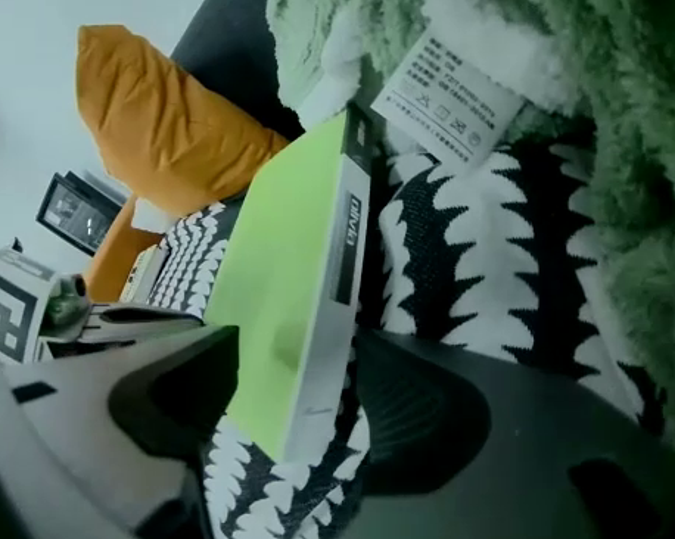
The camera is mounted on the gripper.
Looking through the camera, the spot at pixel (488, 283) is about 0.099 metres away.
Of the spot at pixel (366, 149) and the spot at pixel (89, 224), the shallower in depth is the spot at pixel (366, 149).
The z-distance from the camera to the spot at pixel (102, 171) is 0.807 metres.
